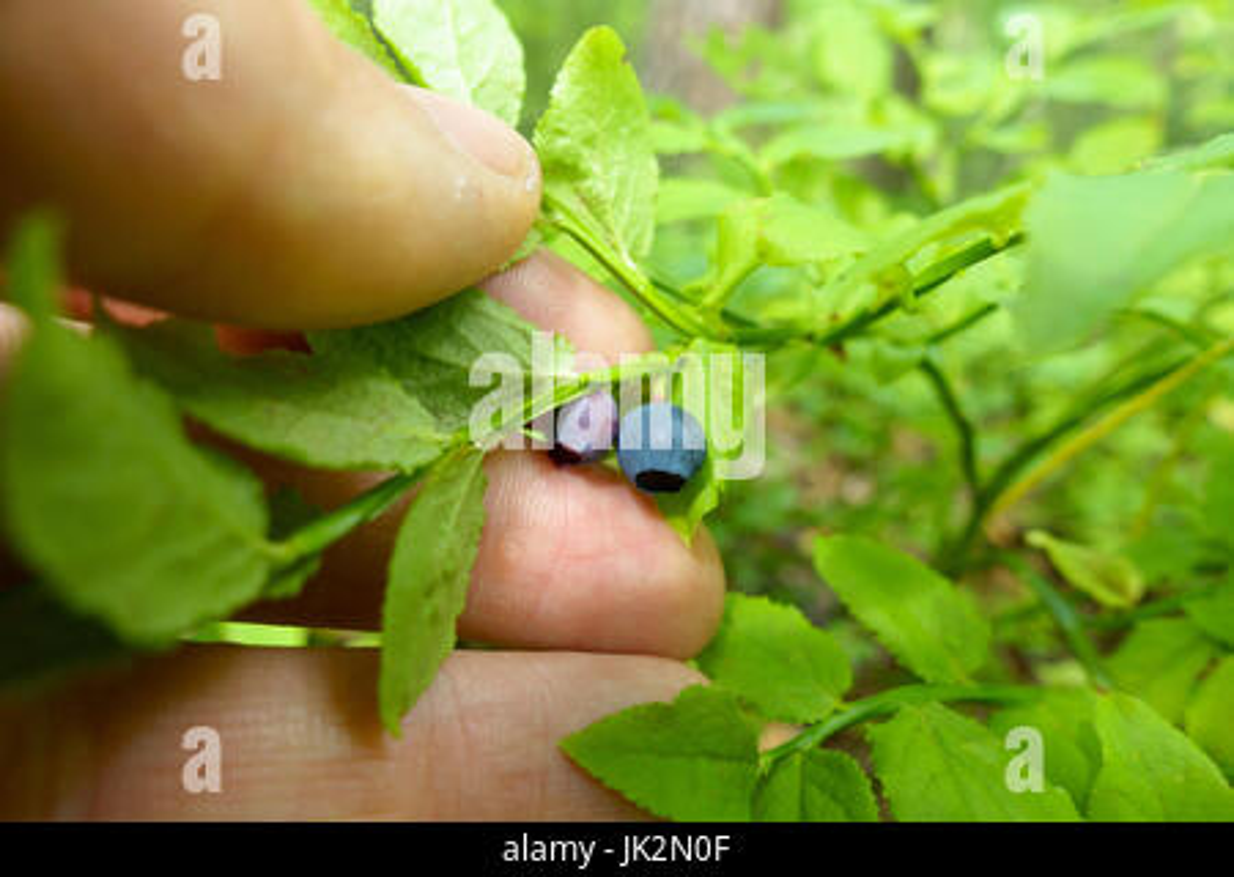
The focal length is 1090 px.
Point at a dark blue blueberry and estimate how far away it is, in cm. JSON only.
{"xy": [662, 448], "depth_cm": 9.7}
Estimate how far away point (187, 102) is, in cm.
8.0
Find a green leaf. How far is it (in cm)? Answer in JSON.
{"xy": [292, 401], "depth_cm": 8.2}
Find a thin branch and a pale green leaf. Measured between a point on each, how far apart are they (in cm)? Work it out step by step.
Thin branch: pixel (895, 705), depth ≈ 10.3 cm
Pale green leaf: pixel (429, 579), depth ≈ 8.3 cm
Difference in the image plane ≈ 4.3 cm
Depth difference = 10.3 − 8.3 = 2.0 cm
Straight-line distance = √(difference in the image plane² + depth difference²) = √(4.3² + 2.0²) = 4.7 cm
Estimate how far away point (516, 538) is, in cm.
12.0
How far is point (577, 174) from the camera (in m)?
0.101
